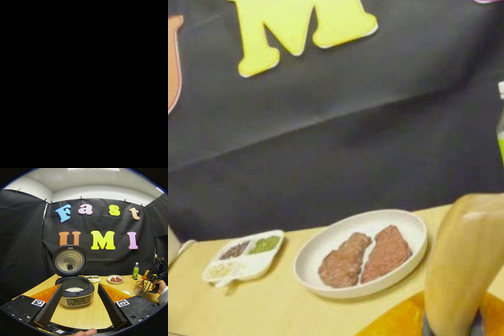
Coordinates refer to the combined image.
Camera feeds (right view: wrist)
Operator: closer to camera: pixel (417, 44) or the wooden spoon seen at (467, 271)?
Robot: wooden spoon seen at (467, 271)
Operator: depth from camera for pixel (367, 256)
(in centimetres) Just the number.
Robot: 48.2
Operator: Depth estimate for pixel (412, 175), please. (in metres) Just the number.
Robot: 0.746
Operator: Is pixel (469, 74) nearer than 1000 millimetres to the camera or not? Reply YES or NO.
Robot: YES.
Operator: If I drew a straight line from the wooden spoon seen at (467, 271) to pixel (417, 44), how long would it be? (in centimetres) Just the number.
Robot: 66.2
